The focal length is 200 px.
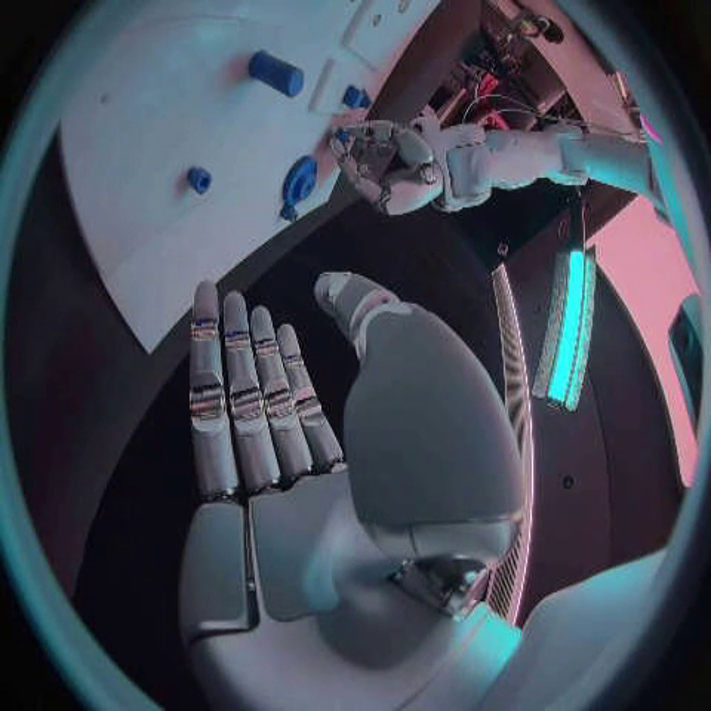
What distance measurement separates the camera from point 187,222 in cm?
11.9

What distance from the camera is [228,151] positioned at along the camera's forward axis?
0.112 metres

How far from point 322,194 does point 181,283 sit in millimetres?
298

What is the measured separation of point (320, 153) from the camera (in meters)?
0.234

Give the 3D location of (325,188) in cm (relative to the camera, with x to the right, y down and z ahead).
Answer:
(-5.3, -25.9, 33.9)

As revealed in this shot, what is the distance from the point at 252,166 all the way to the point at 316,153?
12.2 centimetres

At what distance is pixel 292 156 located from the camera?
7.44 inches

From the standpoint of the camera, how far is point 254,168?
5.96 inches

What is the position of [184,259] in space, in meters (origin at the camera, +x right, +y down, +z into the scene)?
(-0.157, -0.070, 0.140)

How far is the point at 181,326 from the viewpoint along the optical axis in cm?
19.9

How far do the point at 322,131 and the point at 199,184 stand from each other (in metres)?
0.190

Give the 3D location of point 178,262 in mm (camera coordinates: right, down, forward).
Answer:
(-158, -67, 134)

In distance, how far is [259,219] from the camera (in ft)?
0.726

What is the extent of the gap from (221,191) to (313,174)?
0.146 m

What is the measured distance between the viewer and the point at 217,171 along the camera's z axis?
4.52 inches

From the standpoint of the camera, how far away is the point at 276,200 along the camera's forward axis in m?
0.226
